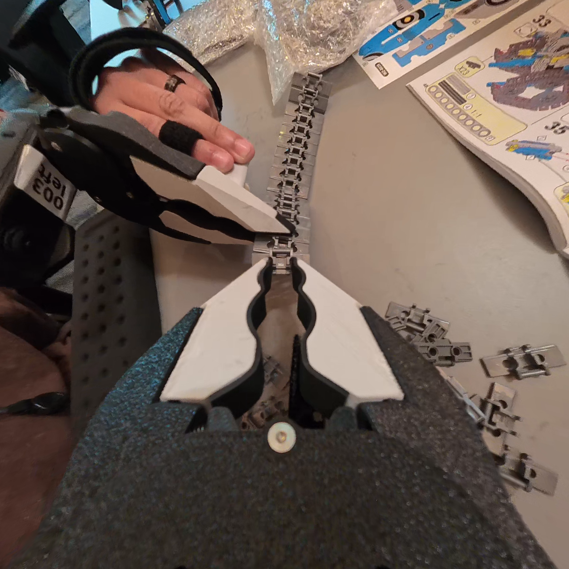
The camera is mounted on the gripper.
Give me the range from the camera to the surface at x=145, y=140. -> 0.13 metres
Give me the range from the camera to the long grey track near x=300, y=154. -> 0.19 metres
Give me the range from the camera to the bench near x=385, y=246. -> 0.19 metres
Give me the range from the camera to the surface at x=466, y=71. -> 0.20 metres
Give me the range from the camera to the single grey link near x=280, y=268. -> 0.16 metres
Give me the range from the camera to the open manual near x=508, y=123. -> 0.17 metres
